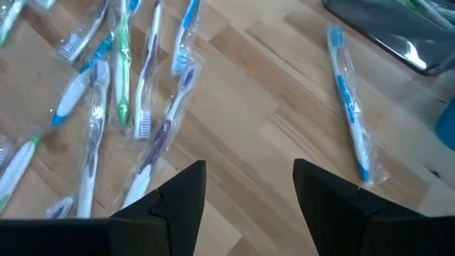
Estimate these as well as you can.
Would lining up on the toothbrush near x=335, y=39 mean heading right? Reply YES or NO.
YES
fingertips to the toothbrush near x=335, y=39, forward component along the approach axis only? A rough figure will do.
197 mm
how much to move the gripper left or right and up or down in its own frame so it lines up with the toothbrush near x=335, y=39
right 113 mm, up 58 mm
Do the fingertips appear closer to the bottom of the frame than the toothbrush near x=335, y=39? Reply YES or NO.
YES
